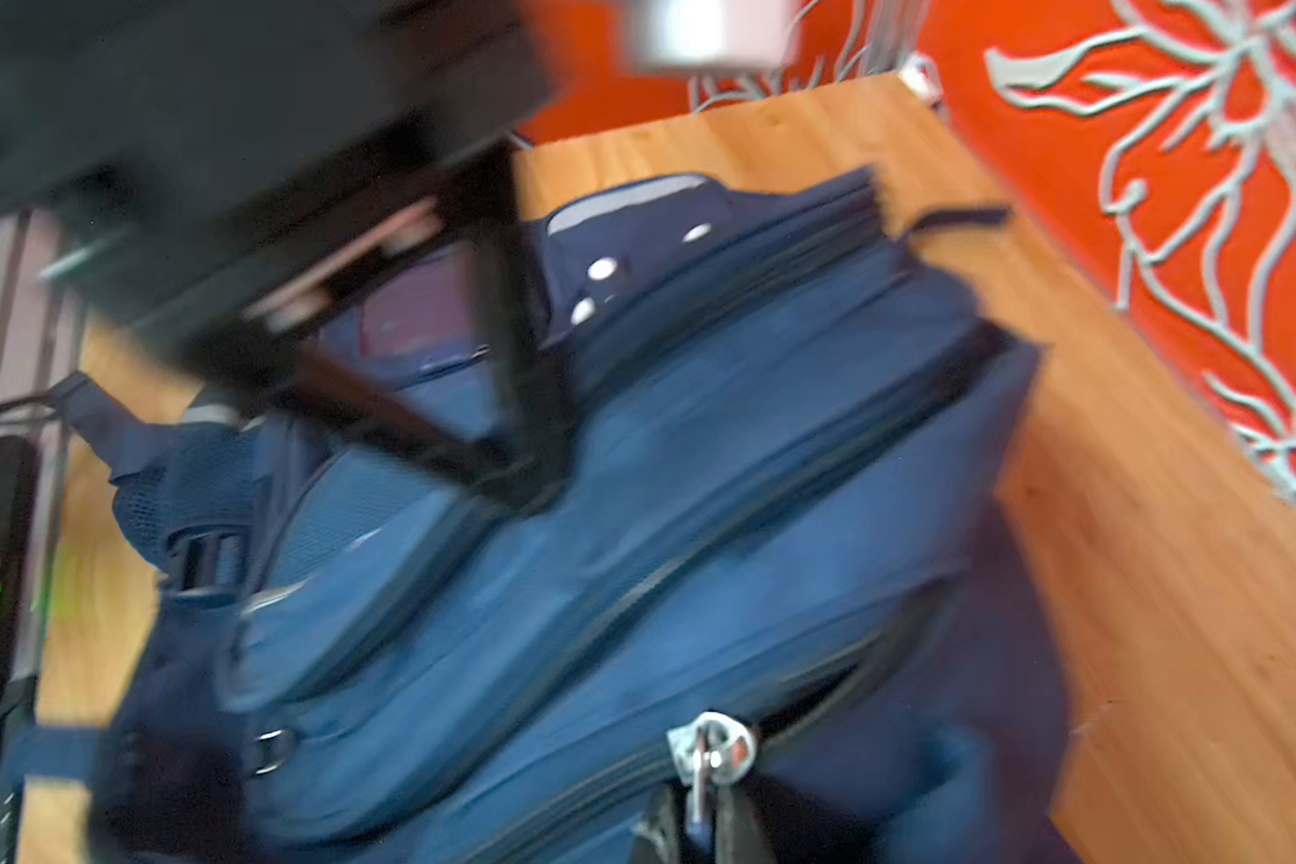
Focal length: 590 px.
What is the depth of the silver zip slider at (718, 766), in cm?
8.8
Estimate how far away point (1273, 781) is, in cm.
30.3
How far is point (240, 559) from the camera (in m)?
0.27
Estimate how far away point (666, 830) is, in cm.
8.0
